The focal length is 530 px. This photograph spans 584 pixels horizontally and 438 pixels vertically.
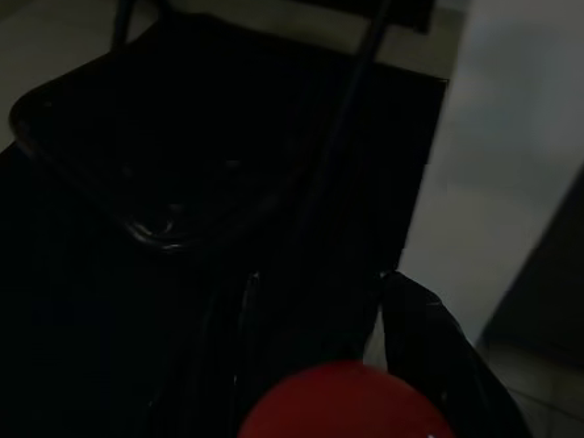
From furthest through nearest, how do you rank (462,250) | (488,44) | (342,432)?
(462,250), (488,44), (342,432)

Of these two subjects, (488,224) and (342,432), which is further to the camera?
(488,224)

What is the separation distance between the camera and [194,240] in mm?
623

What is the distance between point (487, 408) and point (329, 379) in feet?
0.073

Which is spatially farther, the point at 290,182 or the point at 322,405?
the point at 290,182

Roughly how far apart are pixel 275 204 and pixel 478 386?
23.19 inches

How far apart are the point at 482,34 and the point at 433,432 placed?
518 mm

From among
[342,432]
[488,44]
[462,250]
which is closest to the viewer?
[342,432]

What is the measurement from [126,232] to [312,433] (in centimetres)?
60.2

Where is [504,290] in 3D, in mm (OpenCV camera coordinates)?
(292, 99, 742)

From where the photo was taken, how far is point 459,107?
0.574 meters

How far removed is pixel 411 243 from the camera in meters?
0.737

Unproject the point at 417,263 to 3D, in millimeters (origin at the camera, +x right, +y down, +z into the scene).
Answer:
(176, 64, 756)

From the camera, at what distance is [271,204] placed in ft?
2.156

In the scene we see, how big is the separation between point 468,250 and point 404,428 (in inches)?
26.54

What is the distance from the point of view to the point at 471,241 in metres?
0.691

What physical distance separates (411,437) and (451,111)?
0.558 meters

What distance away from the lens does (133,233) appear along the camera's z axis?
2.049ft

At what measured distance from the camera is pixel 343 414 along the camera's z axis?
6.8 cm

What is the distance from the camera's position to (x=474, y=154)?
23.78 inches

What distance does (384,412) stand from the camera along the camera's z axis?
0.067 meters

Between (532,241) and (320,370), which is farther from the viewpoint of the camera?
(532,241)

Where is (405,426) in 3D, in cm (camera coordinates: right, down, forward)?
(1.4, 2.6, 6.6)
